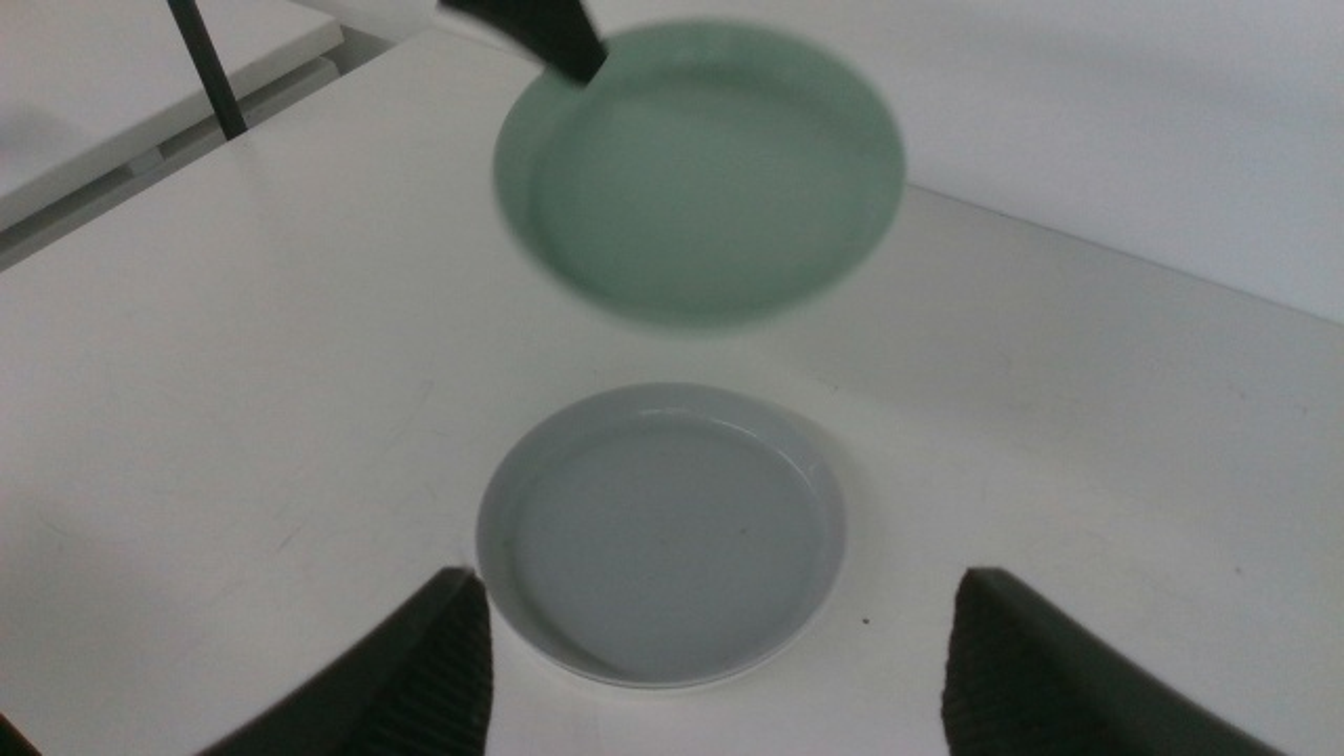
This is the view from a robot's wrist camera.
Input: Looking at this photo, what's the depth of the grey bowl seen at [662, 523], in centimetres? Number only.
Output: 49.1
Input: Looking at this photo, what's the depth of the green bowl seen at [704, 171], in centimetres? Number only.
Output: 42.8
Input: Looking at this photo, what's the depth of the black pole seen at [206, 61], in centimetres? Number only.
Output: 73.2
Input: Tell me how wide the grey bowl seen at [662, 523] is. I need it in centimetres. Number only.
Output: 18.5
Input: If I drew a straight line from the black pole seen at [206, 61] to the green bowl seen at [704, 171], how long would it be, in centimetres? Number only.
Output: 50.2
